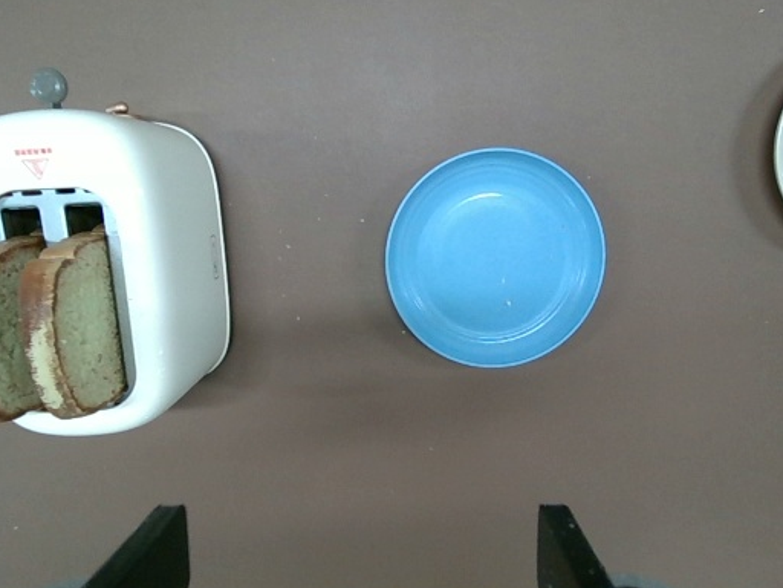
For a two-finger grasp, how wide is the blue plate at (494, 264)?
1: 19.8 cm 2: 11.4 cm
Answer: 1
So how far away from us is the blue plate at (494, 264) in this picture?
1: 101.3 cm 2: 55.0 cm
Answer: 2
